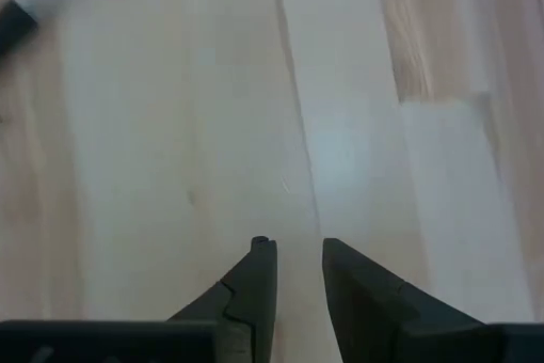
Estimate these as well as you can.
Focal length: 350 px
<question>does the tool need to go right to center on the black pen at (12, 22)
Yes or no?</question>
<answer>No</answer>
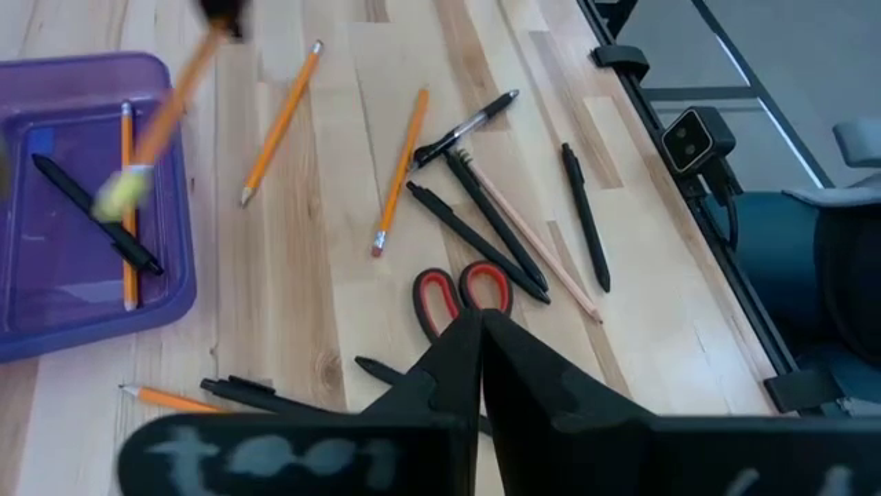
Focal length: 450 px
<question>does the tool need to go right to center on the orange pencil at (420, 109)
Yes or no?</question>
<answer>No</answer>
